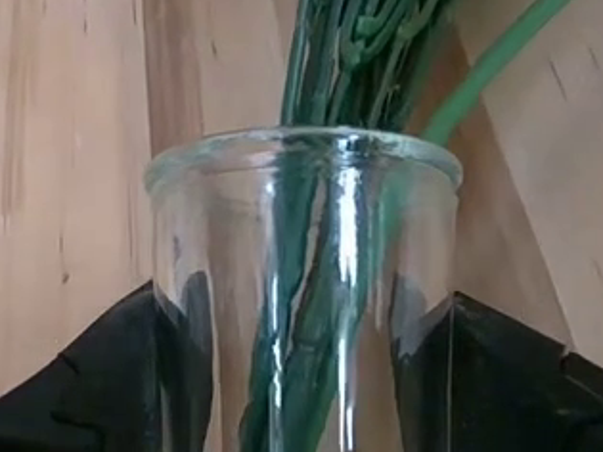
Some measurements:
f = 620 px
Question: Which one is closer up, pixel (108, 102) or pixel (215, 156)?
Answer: pixel (215, 156)

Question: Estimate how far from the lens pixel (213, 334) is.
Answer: 83 mm

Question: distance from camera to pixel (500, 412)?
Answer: 76 mm

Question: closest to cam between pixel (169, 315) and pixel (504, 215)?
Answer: pixel (169, 315)

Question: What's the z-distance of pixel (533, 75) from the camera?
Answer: 141 mm

